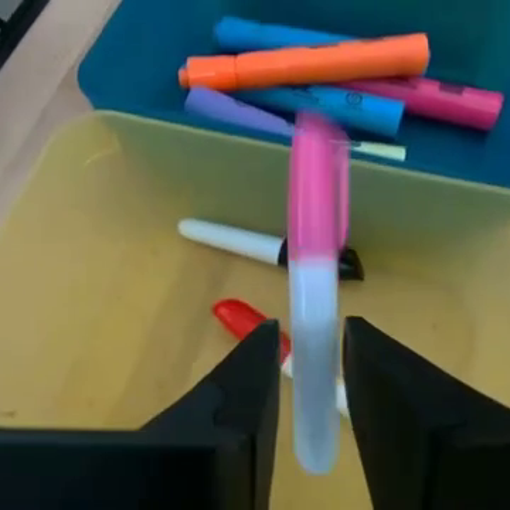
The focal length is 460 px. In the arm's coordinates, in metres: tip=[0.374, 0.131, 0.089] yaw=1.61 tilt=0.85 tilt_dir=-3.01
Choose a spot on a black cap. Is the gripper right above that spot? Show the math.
Black cap: pixel (350, 265)
Where the gripper would land: (307, 334)
Gap right in the image: about 0.020 m
Gap up in the image: about 0.056 m
Image right, in the arm's axes = (cos(yaw), sin(yaw)) = (cos(1.61), sin(1.61)) = (-0.039, 0.999)
Image up, in the arm's axes = (-sin(yaw), cos(yaw)) = (-0.999, -0.039)
Move = gap right * image right + gap up * image up = 0.020 * (-0.039, 0.999) + 0.056 * (-0.999, -0.039) = (-0.057, 0.018) m
New position = tip + move = (0.374, 0.131) + (-0.057, 0.018) = (0.317, 0.149) m
Length of the move = sqrt((-0.057)^2 + 0.018^2) = 0.060 m
Lined up (within 0.02 m)? 0.060 >= 0.02, so no
